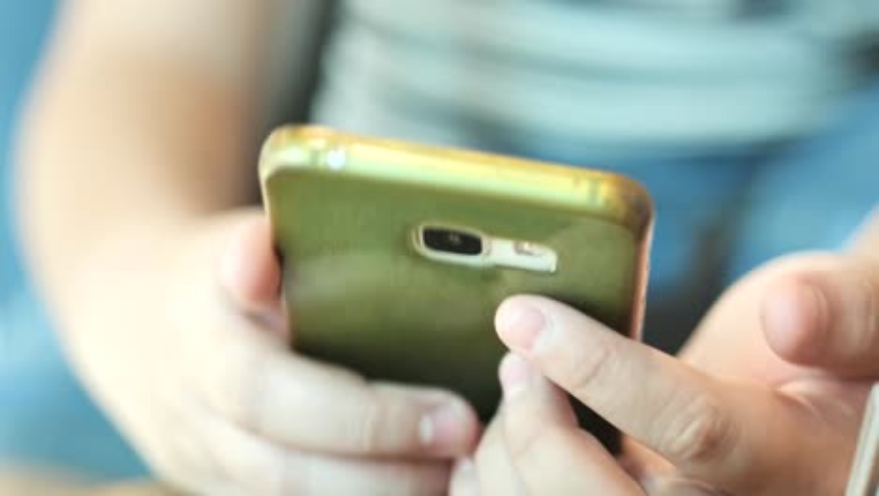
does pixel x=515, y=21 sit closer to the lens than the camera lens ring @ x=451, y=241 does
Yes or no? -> no
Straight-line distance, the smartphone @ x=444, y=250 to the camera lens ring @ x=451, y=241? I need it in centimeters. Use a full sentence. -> Taking depth into account, the smartphone @ x=444, y=250 and the camera lens ring @ x=451, y=241 are 0.4 cm apart.
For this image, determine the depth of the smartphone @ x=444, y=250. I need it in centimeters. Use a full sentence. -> The depth of the smartphone @ x=444, y=250 is 39.7 cm.
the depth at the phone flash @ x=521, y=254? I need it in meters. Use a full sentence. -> Looking through the camera, the phone flash @ x=521, y=254 is about 0.389 m away.
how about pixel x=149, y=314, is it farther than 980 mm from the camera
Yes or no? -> no
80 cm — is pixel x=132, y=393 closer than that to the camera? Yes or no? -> yes
